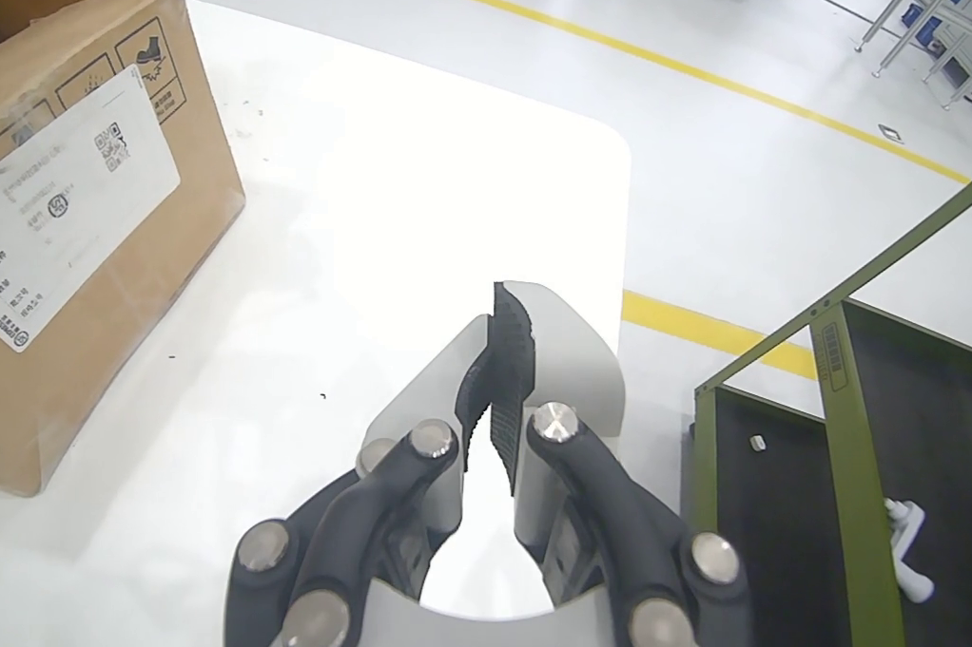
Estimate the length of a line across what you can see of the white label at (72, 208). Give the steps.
Real span ≈ 6.7 cm
Endpoints: (12, 151), (115, 248)
Span in the image = √((115 - 12)² + (248 - 151)²) = 141 px
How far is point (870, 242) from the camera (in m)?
1.638
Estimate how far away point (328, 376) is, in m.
0.301
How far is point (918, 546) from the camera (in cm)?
51.9
